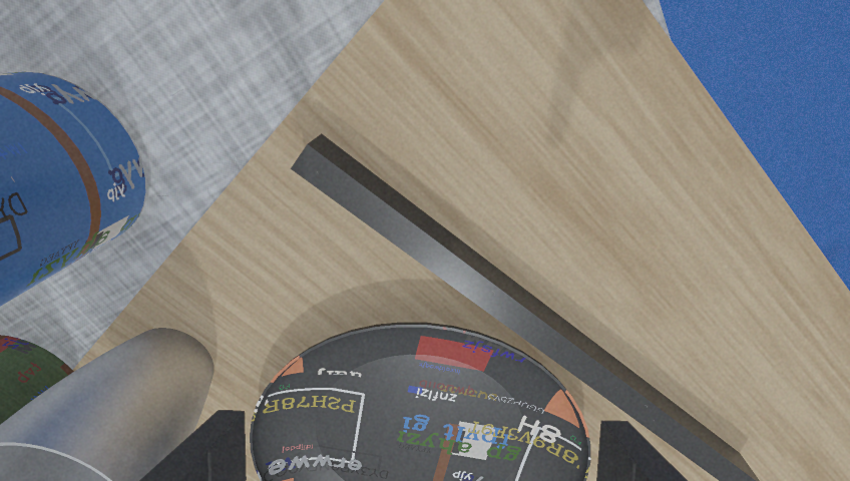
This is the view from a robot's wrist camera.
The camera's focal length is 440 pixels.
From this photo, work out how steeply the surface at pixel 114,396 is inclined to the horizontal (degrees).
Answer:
84
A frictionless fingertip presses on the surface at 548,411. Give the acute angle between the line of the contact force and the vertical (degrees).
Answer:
22
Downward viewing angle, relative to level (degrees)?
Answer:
65
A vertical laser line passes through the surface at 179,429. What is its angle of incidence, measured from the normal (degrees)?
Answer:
83
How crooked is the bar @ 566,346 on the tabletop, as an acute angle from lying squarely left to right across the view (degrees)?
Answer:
39
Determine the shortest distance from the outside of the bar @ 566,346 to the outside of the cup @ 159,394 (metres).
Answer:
0.10
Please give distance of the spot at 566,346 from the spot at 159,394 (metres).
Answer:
0.16
